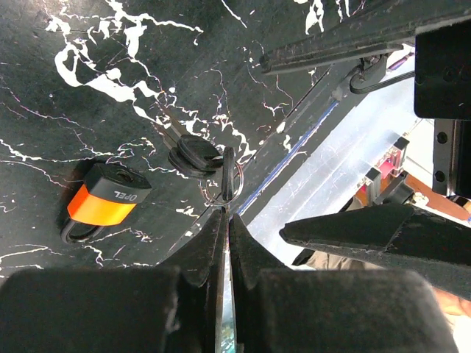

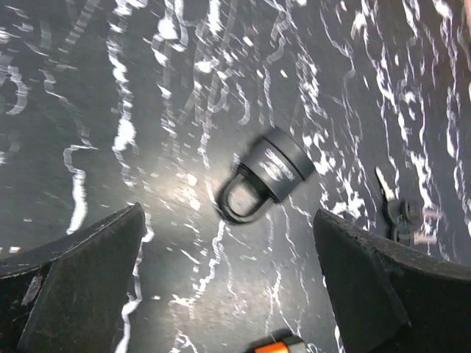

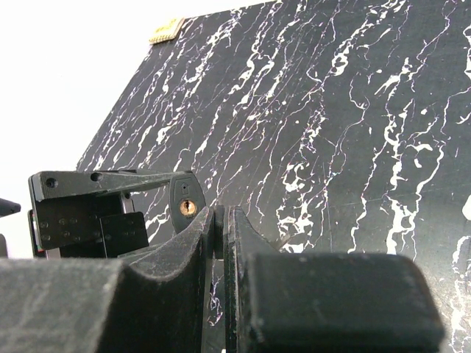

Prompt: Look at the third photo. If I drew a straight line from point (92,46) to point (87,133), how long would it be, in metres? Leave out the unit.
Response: 0.210

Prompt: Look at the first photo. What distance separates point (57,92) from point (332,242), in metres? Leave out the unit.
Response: 0.159

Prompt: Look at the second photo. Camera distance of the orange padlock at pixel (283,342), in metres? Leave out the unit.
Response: 0.243

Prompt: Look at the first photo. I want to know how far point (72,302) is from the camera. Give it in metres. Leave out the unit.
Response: 0.031

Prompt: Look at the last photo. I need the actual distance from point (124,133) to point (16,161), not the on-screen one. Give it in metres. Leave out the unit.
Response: 0.242

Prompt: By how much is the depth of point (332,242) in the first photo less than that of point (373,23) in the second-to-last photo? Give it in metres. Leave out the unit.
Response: 0.214

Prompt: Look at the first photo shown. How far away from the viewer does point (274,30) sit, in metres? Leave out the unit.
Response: 0.228

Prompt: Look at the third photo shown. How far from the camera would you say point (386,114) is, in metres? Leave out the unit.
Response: 0.352

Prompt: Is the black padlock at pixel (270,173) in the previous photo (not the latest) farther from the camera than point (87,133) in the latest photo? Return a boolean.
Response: False

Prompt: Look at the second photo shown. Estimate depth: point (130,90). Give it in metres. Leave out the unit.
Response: 0.251

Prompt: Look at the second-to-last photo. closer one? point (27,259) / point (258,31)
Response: point (27,259)

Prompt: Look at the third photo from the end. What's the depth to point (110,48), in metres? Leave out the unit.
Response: 0.157

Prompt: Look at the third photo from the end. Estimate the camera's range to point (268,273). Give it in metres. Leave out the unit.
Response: 0.033

